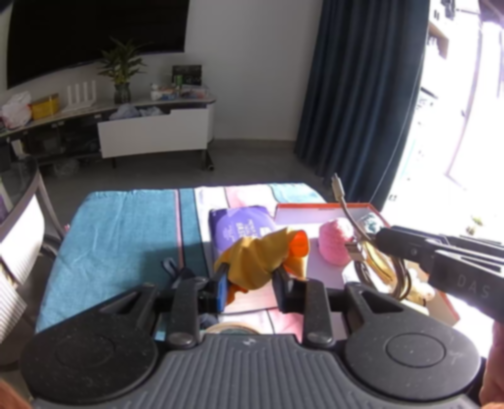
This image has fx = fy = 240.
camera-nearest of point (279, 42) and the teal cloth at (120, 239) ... teal cloth at (120, 239)
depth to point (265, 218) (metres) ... 0.35
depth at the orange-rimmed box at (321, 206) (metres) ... 0.45
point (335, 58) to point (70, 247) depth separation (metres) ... 0.83
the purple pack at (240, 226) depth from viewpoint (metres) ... 0.33
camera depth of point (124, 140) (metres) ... 1.06
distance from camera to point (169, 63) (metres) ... 1.23
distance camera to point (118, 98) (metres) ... 1.10
